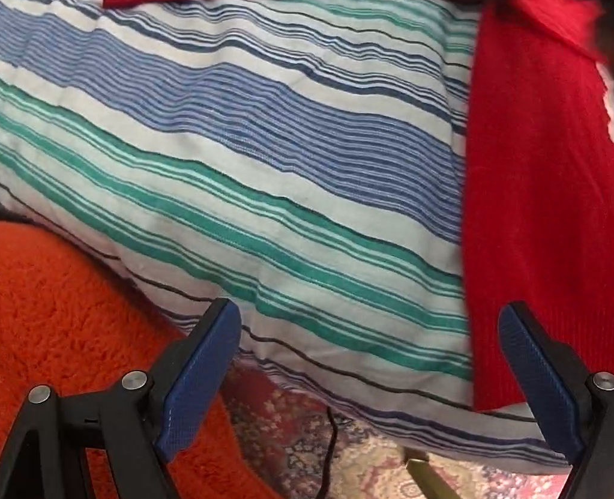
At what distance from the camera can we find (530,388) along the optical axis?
0.267ft

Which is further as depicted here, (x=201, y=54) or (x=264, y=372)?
(x=201, y=54)

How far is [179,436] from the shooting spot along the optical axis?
73 mm

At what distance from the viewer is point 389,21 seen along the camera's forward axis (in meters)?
0.21

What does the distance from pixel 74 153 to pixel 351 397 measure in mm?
180

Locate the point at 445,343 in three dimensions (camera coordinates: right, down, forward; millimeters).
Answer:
(57, 41, 146)

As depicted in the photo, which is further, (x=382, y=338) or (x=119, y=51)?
(x=119, y=51)

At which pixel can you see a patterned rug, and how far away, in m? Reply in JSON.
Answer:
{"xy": [390, 485], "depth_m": 0.527}

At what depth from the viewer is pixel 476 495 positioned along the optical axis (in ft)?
1.68

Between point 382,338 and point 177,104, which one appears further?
point 177,104

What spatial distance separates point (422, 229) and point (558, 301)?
3.15 inches

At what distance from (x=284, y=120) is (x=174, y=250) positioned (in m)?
0.08

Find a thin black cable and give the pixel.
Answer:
(321, 497)

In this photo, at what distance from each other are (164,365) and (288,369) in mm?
80

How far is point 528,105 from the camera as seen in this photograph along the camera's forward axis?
0.601 feet

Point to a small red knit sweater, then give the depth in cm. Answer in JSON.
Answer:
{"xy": [582, 191], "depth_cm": 16.6}

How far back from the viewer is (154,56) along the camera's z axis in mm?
193

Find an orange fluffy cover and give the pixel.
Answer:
(42, 347)

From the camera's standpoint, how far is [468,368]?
0.470ft

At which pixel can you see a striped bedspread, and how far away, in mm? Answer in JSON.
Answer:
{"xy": [192, 119], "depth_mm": 172}

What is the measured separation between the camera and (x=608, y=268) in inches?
6.01

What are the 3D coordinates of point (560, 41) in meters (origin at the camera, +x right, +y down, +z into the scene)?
(0.194, -0.160, 0.203)
